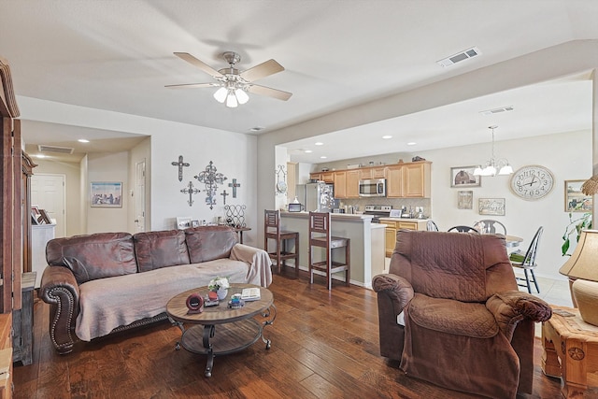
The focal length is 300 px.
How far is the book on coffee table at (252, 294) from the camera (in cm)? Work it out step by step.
Endpoints: (241, 294), (260, 294)
Actual size ≈ 16.4 cm
Size in pixels = 260 − 241 = 19 px
Depth = focal length × actual size ÷ size in pixels = 300 × 16.4 ÷ 19 = 258.9 cm
